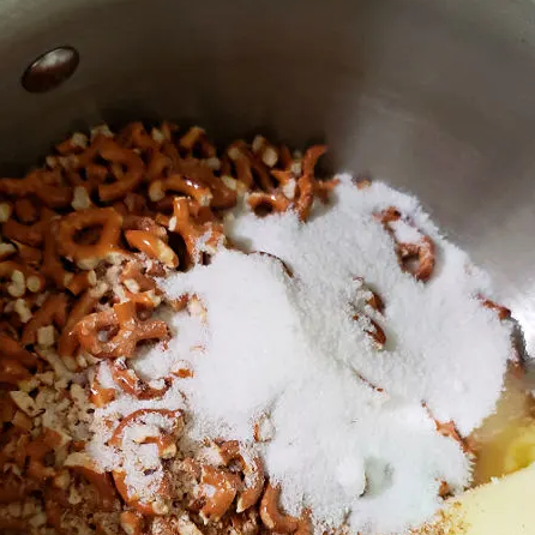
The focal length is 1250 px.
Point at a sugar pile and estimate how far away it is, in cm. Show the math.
Location: (335, 360)
Endpoints: (209, 263), (468, 461)
Size in the image = √((468 − 209)² + (461 − 263)²) = 326 px
Physical size ≈ 7.8 cm
Depth = focal length × physical size ÷ size in the image = 1250 × 7.8 ÷ 326 = 29.9 cm
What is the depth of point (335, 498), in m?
0.293
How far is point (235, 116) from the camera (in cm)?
32.3
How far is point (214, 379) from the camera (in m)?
0.291
